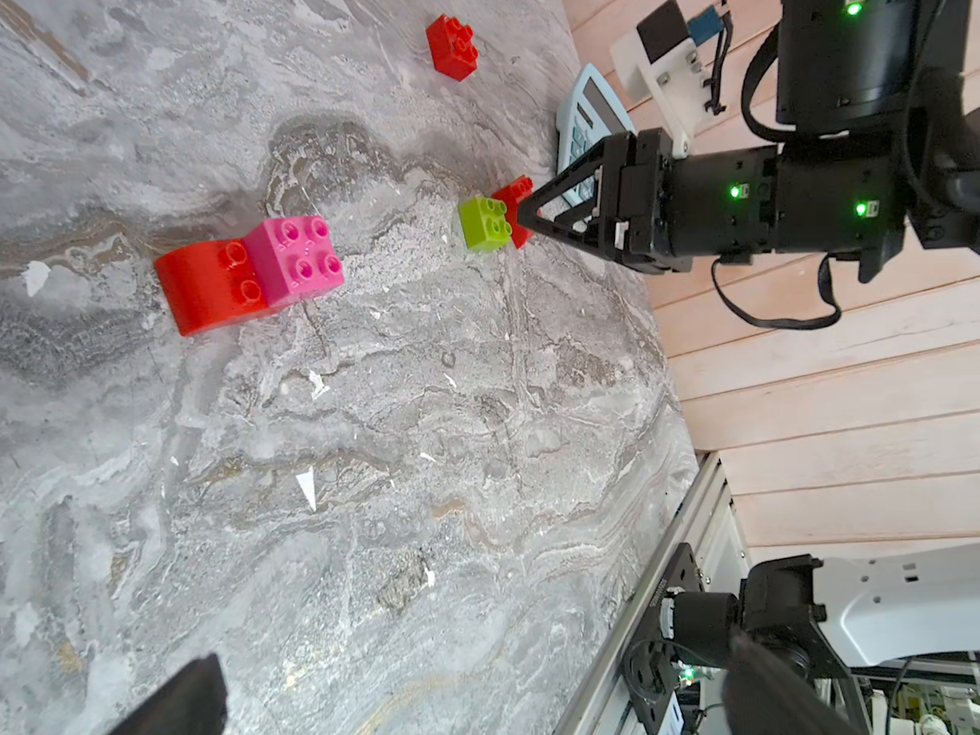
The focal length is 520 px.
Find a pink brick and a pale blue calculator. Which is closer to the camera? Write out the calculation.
Pink brick: at (290, 247), depth ≈ 22.5 cm
Pale blue calculator: at (590, 115), depth ≈ 55.0 cm
Compare the depths: 22.5 < 55.0
Closer to the camera: pink brick
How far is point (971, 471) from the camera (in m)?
0.597
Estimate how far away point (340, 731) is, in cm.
23.9
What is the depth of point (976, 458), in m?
0.591
